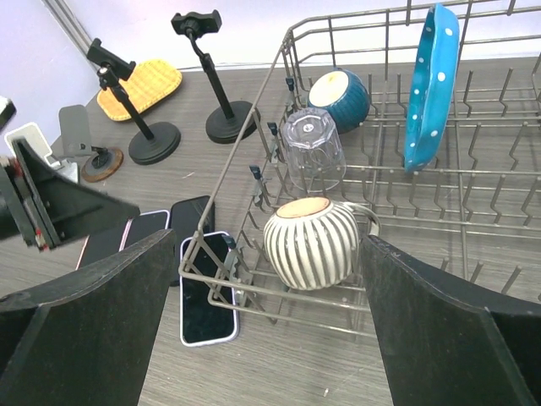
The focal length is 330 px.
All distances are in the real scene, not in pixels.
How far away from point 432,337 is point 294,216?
0.250m

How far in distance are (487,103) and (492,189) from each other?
0.179 m

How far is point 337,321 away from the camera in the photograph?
0.394m

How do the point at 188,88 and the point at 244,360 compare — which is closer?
the point at 244,360

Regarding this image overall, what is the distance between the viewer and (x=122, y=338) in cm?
10.0

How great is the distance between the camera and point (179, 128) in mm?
697

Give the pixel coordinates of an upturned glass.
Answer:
(312, 146)

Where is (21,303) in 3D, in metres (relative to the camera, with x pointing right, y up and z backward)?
(-0.052, -0.021, -0.068)

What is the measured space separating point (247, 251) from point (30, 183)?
0.281 m

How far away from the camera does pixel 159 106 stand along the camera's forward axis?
30.22 inches

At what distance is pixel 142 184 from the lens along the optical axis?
62.2cm

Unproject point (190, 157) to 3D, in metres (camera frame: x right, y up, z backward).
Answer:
(-0.155, 0.086, -0.633)

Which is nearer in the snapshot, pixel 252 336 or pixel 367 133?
pixel 252 336

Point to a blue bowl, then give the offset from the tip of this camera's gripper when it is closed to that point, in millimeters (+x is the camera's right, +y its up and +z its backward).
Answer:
[338, 96], offset (94, 162, -300)

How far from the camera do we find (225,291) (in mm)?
438

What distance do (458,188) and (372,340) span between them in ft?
0.790

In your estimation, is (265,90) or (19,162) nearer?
(19,162)

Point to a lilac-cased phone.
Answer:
(204, 288)

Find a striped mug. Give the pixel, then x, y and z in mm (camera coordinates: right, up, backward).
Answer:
(312,241), at (38, -36, -311)

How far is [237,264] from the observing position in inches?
15.18

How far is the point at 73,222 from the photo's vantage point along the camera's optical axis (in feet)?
0.999
